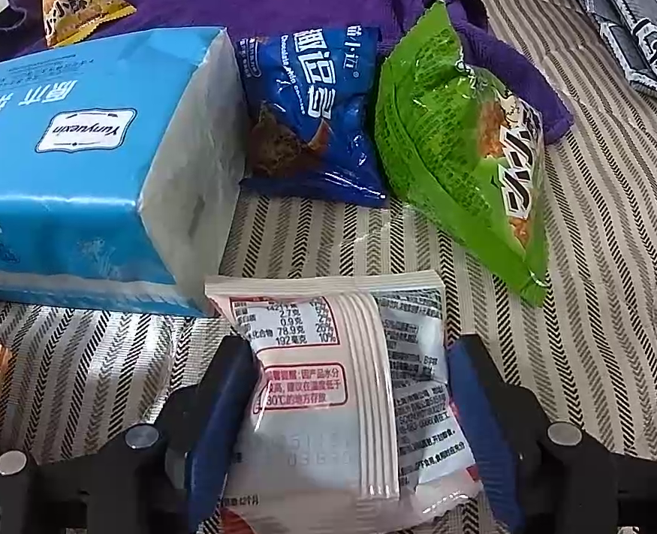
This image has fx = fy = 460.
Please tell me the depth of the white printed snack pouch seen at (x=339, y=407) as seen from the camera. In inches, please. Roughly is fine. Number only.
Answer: 4
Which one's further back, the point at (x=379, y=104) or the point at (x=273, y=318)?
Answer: point at (x=379, y=104)
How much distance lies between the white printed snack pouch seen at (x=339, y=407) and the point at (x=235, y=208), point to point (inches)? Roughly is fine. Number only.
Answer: 3
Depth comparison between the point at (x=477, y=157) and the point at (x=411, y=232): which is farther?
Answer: point at (x=411, y=232)
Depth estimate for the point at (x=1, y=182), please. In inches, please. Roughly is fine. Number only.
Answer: 4
